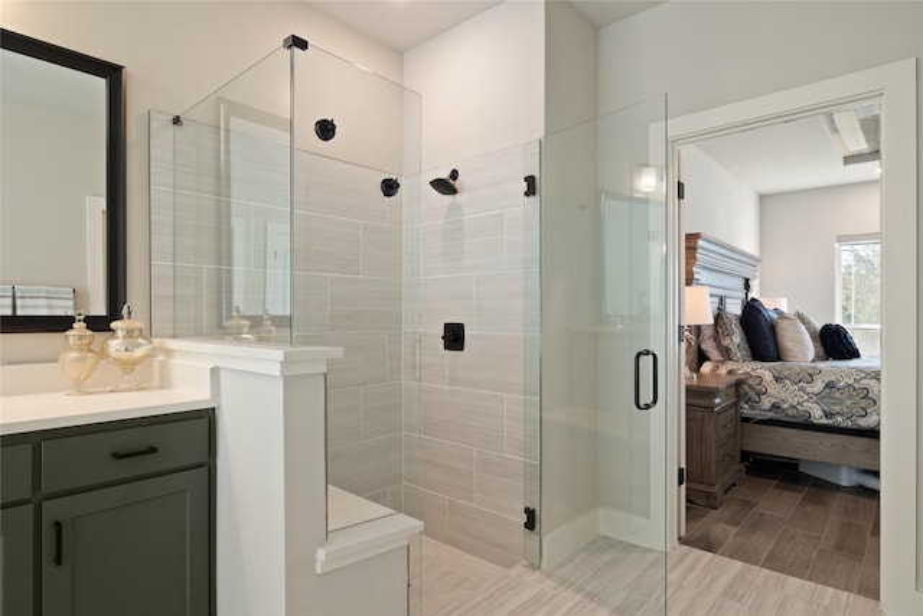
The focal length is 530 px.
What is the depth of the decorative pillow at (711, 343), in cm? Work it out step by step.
Endpoints: (702, 325), (714, 361)
Physical size: about 31.2 cm
Apparent size = sqrt((714 - 702)^2 + (361 - 325)^2) = 38 px
Distance from the camera = focal length * physical size / apparent size = 530 * 31.2 / 38 = 435.2 cm
